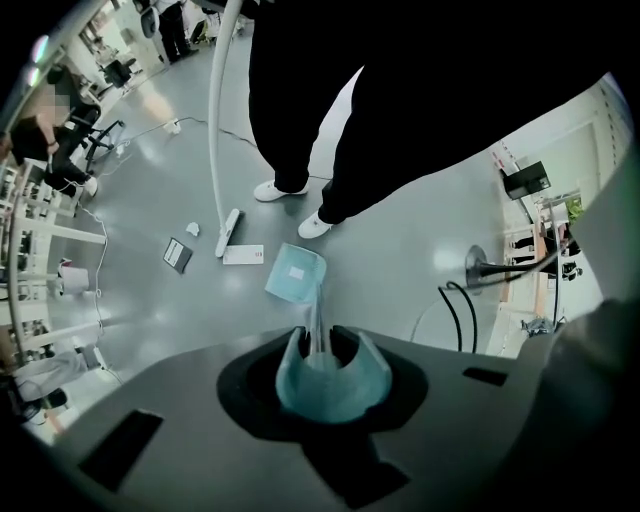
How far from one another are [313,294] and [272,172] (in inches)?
27.61

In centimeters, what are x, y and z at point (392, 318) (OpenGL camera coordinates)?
(41.2, -36.8, -78.6)

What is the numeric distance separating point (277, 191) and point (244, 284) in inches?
19.25

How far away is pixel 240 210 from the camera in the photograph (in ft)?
2.355

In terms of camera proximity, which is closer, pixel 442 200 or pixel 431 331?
pixel 431 331

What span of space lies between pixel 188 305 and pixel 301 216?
770 mm

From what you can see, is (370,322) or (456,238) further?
(456,238)

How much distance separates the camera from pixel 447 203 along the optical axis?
0.981 meters

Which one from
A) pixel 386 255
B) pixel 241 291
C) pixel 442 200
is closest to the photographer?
pixel 241 291

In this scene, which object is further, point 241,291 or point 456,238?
point 456,238

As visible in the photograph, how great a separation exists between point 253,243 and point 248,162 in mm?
491

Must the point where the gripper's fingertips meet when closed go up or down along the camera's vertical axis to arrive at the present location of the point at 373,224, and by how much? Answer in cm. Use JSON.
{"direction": "up", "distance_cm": 22.7}

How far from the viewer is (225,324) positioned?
646 mm

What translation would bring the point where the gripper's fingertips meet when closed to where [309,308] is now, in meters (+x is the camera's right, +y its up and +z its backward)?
(-0.065, -0.213, -0.612)

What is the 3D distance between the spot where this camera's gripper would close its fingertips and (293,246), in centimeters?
64.9

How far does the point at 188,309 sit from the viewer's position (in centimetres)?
62.0

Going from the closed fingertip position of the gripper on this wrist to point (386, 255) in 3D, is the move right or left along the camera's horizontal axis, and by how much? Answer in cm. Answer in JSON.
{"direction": "right", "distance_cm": 36.5}

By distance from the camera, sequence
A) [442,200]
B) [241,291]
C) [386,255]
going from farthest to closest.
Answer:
[442,200] > [386,255] > [241,291]

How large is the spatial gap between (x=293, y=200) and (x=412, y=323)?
1010mm

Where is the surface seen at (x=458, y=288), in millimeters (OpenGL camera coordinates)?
(1053, -259, -907)

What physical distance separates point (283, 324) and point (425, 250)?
965 millimetres

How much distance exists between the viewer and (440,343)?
32.72 inches

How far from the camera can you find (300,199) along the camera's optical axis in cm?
77.5

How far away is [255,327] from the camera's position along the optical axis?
0.669m

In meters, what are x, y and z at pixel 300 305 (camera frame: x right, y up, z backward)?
(-0.101, -0.250, -0.716)

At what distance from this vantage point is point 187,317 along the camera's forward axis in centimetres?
61.3

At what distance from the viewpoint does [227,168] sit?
0.726 meters
